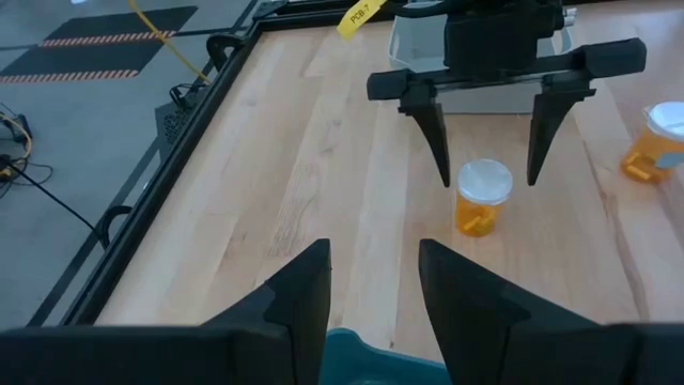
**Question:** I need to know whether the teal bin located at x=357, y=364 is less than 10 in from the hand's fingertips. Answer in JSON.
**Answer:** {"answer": true}

